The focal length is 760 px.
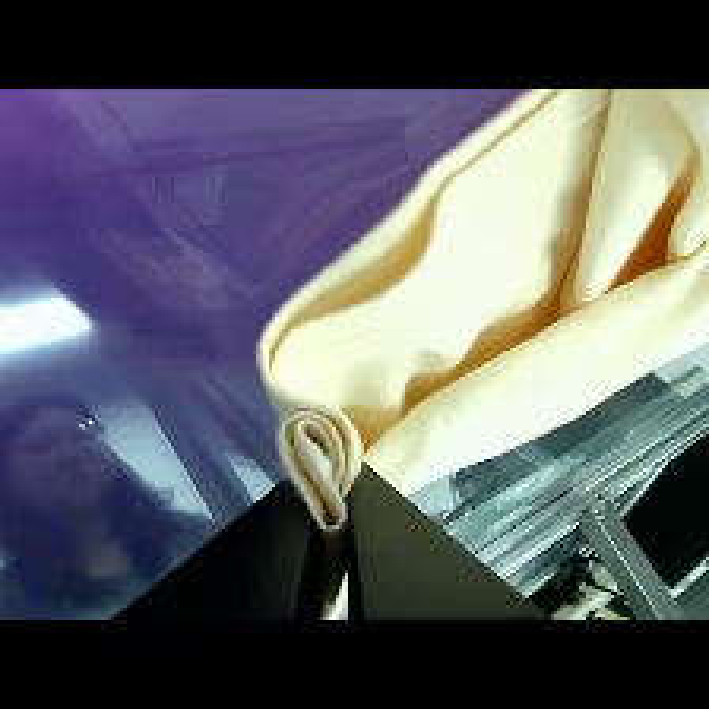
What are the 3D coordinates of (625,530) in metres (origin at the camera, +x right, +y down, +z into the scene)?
(0.209, 0.116, 0.540)

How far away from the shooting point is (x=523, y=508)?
480mm

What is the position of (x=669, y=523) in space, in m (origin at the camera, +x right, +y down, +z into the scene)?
(0.297, 0.138, 0.666)

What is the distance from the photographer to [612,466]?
0.566 m

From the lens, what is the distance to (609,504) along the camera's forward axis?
55.4 centimetres

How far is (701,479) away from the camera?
64.1cm

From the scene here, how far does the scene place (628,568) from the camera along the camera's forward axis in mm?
510

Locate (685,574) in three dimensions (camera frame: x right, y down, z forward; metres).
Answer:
(0.308, 0.181, 0.659)

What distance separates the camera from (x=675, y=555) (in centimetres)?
66.5

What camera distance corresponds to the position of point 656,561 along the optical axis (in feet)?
2.229

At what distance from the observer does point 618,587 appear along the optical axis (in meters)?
0.512

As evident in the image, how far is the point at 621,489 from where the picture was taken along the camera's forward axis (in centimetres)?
58.2
